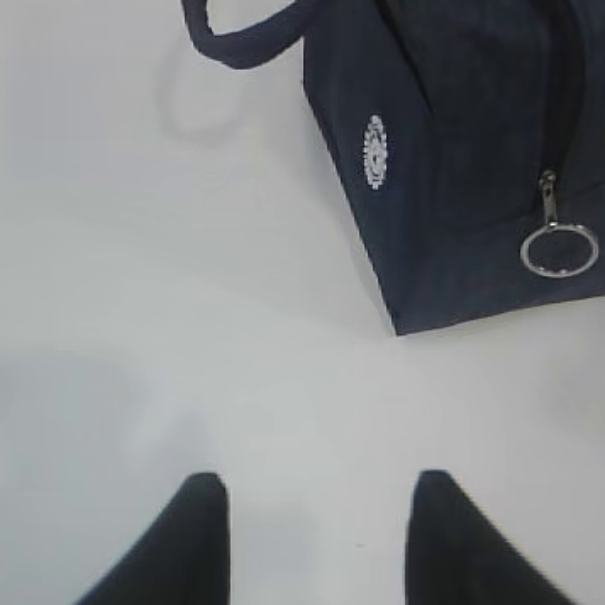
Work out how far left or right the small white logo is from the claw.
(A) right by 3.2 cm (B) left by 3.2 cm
A
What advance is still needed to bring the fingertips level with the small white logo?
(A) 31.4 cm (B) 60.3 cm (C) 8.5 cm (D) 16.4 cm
A
